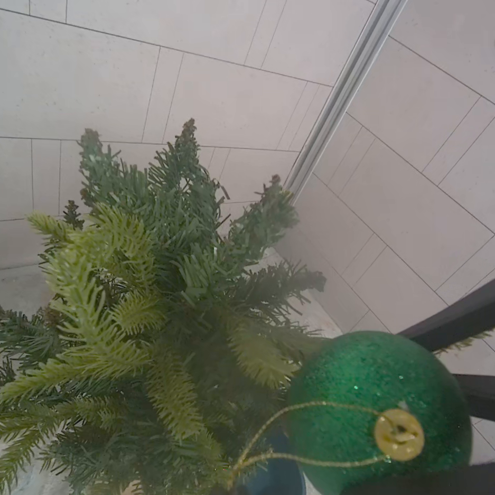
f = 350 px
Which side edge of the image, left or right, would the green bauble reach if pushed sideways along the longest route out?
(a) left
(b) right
(a)
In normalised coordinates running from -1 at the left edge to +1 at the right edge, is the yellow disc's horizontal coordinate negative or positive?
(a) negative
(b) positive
(b)
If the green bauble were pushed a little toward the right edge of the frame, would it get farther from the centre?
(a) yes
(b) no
(a)
